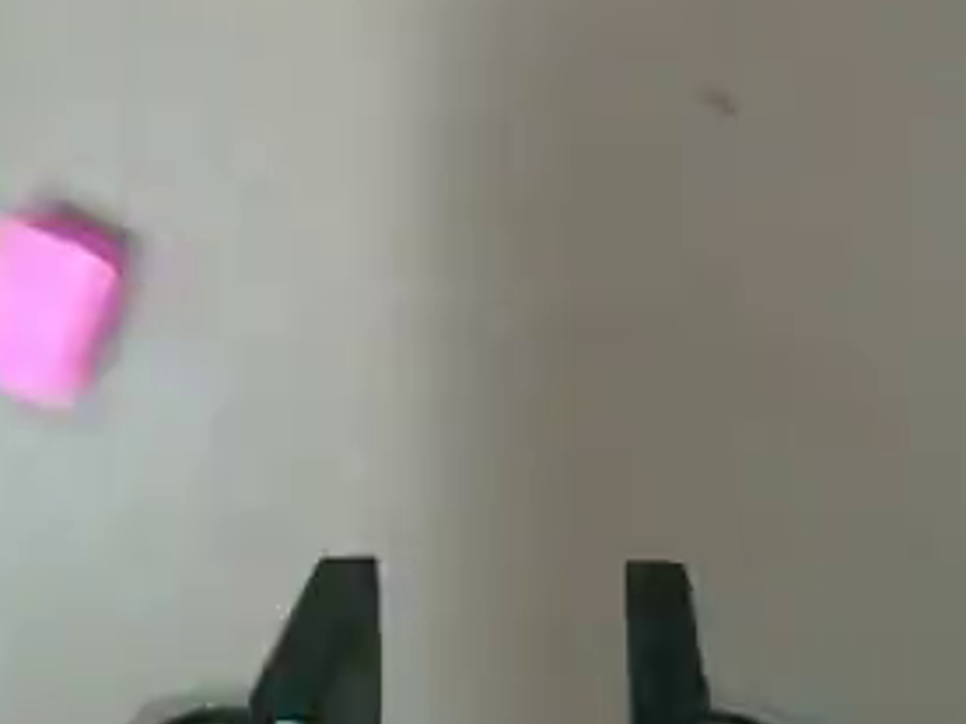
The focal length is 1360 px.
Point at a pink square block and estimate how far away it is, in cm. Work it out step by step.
Location: (47, 285)
Opposite edges: (9, 392), (67, 223)
Apparent span = √((67 − 9)² + (392 − 223)²) = 179 px
True span ≈ 3.6 cm
Depth = focal length × true span / apparent span = 1360 × 3.6 / 179 = 27.4 cm
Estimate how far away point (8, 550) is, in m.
0.289
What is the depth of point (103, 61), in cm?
27.4
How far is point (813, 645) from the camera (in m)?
0.290
